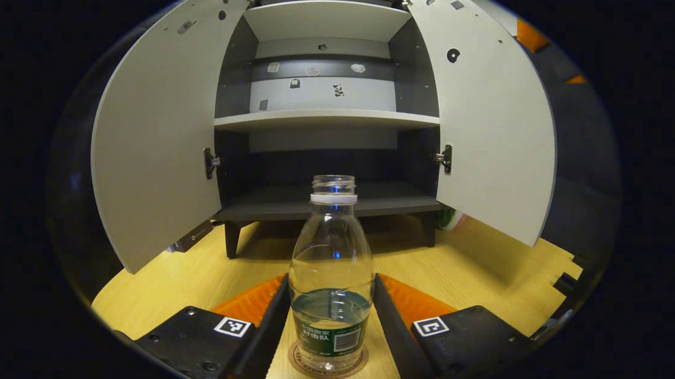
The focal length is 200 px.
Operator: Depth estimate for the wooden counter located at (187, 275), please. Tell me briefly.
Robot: 274 mm from the camera.
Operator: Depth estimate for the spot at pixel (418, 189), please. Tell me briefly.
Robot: 483 mm from the camera.
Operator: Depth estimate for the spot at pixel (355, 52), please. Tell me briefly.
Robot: 540 mm from the camera.
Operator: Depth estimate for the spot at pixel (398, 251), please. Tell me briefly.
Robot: 415 mm from the camera.
